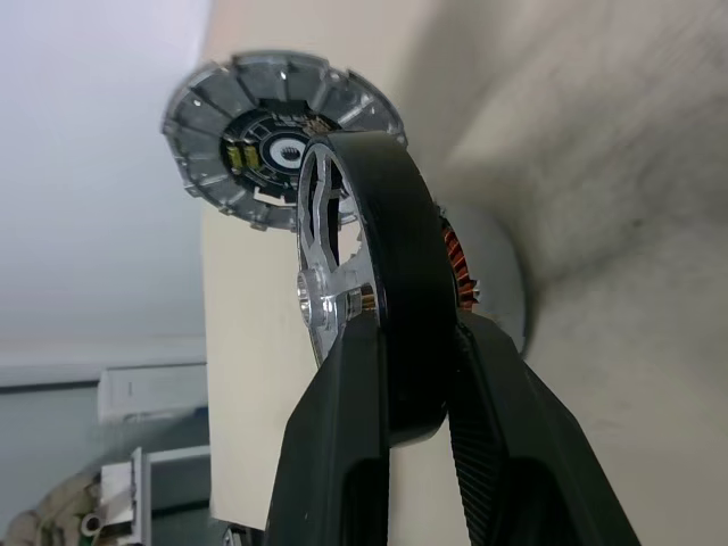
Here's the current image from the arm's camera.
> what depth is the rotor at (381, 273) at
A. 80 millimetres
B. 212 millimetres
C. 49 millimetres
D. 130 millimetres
A. 80 millimetres
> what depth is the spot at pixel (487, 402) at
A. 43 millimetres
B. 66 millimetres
B. 66 millimetres
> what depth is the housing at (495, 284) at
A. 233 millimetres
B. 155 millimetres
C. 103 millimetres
B. 155 millimetres
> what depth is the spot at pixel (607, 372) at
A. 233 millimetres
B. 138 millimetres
B. 138 millimetres
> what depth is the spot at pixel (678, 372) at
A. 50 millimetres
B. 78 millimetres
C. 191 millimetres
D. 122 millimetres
D. 122 millimetres
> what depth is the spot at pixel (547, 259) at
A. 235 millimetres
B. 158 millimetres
B. 158 millimetres
